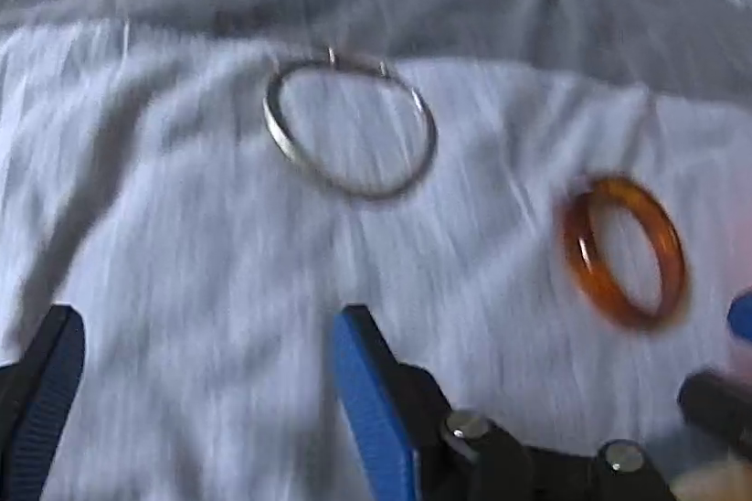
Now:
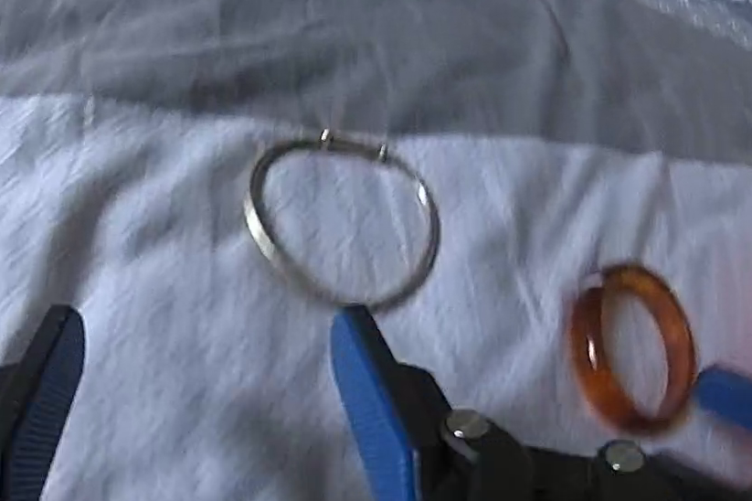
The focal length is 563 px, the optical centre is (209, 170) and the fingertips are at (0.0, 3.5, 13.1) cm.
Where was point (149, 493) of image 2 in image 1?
[183, 346]
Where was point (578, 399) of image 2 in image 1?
[573, 289]
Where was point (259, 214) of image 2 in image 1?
[275, 117]
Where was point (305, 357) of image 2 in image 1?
[320, 234]
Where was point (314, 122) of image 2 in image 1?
[322, 45]
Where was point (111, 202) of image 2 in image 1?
[146, 107]
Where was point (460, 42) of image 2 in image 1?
out of view
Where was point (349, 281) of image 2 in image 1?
[356, 172]
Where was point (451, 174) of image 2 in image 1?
[446, 92]
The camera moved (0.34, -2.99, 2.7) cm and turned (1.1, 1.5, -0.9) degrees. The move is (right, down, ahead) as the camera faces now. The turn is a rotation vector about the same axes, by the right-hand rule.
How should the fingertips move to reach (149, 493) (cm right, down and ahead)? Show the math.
Match in image 1: (183, 346)
Lens distortion: too large to triangulate
Depth ≈ 13.0 cm
Right of the camera ≈ -1.6 cm
Down from the camera ≈ 8.5 cm
Offset = (right, down, depth) - fingertips = (-1.6, 8.5, 13.0) - (0.0, 3.5, 13.1) = (-1.6, 5.0, -0.1) cm
Between the fingers? no
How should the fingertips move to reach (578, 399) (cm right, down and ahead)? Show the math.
Match in image 1: (573, 289)
Lens distortion: too large to triangulate
Depth ≈ 15.5 cm
Right of the camera ≈ 13.0 cm
Down from the camera ≈ 8.1 cm
Offset = (right, down, depth) - fingertips = (13.0, 8.1, 15.5) - (0.0, 3.5, 13.1) = (13.0, 4.6, 2.4) cm
Between the fingers? no
